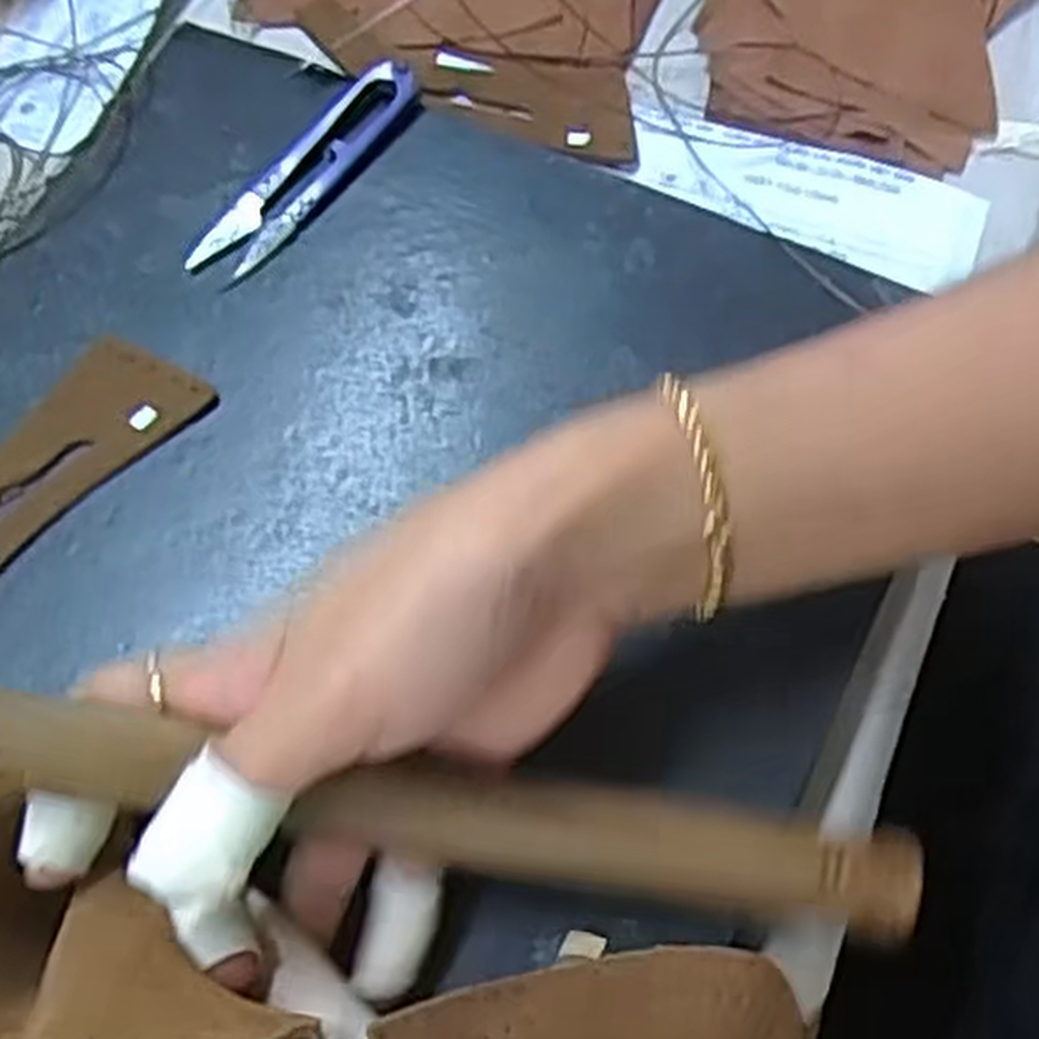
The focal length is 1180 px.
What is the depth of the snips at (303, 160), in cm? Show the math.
Edges: (196, 273), (403, 66)
Actual size ≈ 9.7 cm
Size in the image = sqrt((403 - 196)^2 + (273 - 66)^2) = 293 px
Depth = focal length * actual size / size in the image = 1180 * 9.7 / 293 = 39.1 cm
